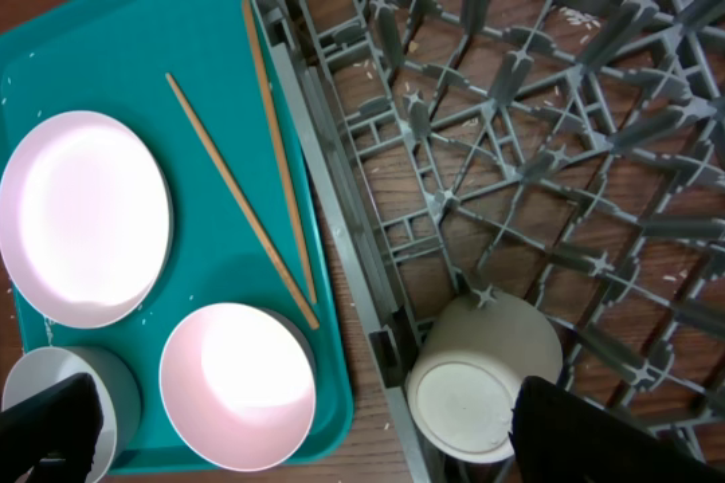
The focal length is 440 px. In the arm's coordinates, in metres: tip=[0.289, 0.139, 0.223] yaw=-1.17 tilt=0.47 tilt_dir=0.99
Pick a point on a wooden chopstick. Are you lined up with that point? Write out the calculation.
Wooden chopstick: pixel (292, 203)
Spot straight below the gripper: (378, 296)
Gap right in the image ~ -0.077 m
Gap up in the image ~ 0.052 m
Image right, in the arm's axes = (cos(yaw), sin(yaw)) = (cos(-1.17), sin(-1.17)) = (0.390, -0.921)
Image up, in the arm's axes = (-sin(yaw), cos(yaw)) = (0.921, 0.390)
Move = gap right * image right + gap up * image up = -0.077 * (0.390, -0.921) + 0.052 * (0.921, 0.390) = (0.018, 0.091) m
Target = tip + move = (0.289, 0.139) + (0.018, 0.091) = (0.307, 0.230) m
Distance to move = sqrt(0.018**2 + 0.091**2) = 0.093 m
Lined up (within 0.02 m)? 0.093 >= 0.02, so no
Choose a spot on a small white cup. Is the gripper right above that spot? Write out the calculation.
Small white cup: pixel (492, 344)
Spot straight below the gripper: (378, 296)
Gap right in the image ~ 0.054 m
Gap up in the image ~ -0.017 m
Image right, in the arm's axes = (cos(yaw), sin(yaw)) = (cos(-1.17), sin(-1.17)) = (0.390, -0.921)
Image up, in the arm's axes = (-sin(yaw), cos(yaw)) = (0.921, 0.390)
Move = gap right * image right + gap up * image up = 0.054 * (0.390, -0.921) + (-0.017) * (0.921, 0.390) = (0.005, -0.056) m
Target = tip + move = (0.289, 0.139) + (0.005, -0.056) = (0.294, 0.083) m
Distance to move = sqrt(0.005**2 + (-0.056)**2) = 0.056 m
Lined up (within 0.02 m)? 0.056 >= 0.02, so no
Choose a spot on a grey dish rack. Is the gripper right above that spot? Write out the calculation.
Grey dish rack: pixel (671, 31)
Spot straight below the gripper: (378, 296)
Gap right in the image ~ 0.157 m
Gap up in the image ~ 0.148 m
Image right, in the arm's axes = (cos(yaw), sin(yaw)) = (cos(-1.17), sin(-1.17)) = (0.390, -0.921)
Image up, in the arm's axes = (-sin(yaw), cos(yaw)) = (0.921, 0.390)
Move = gap right * image right + gap up * image up = 0.157 * (0.390, -0.921) + 0.148 * (0.921, 0.390) = (0.198, -0.087) m
Target = tip + move = (0.289, 0.139) + (0.198, -0.087) = (0.487, 0.052) m
Distance to move = sqrt(0.198**2 + (-0.087)**2) = 0.216 m
Lined up (within 0.02 m)? 0.216 >= 0.02, so no
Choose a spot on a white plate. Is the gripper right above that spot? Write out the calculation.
White plate: pixel (83, 212)
Spot straight below the gripper: (378, 296)
Gap right in the image ~ -0.276 m
Gap up in the image ~ 0.046 m
Image right, in the arm's axes = (cos(yaw), sin(yaw)) = (cos(-1.17), sin(-1.17)) = (0.390, -0.921)
Image up, in the arm's axes = (-sin(yaw), cos(yaw)) = (0.921, 0.390)
Move = gap right * image right + gap up * image up = -0.276 * (0.390, -0.921) + 0.046 * (0.921, 0.390) = (-0.065, 0.272) m
Target = tip + move = (0.289, 0.139) + (-0.065, 0.272) = (0.224, 0.411) m
Distance to move = sqrt((-0.065)**2 + 0.272**2) = 0.280 m
Lined up (within 0.02 m)? 0.280 >= 0.02, so no
